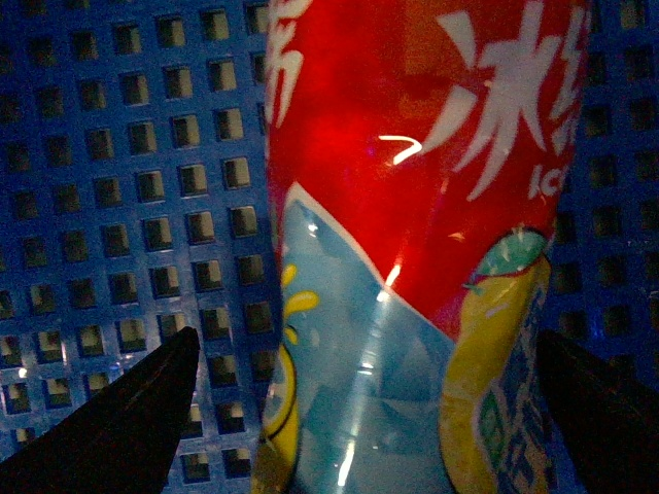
### Which is closer: point (283, 241), point (634, 197)?
point (283, 241)

### Which object has the greater depth, point (136, 240) or point (334, 392)?
point (136, 240)

### Looking at this photo, what's the depth of point (373, 21) (mm)?
61 millimetres

### Determine whether point (154, 254) is positioned at a distance of less than 50 millimetres from the camera. True or false?
false

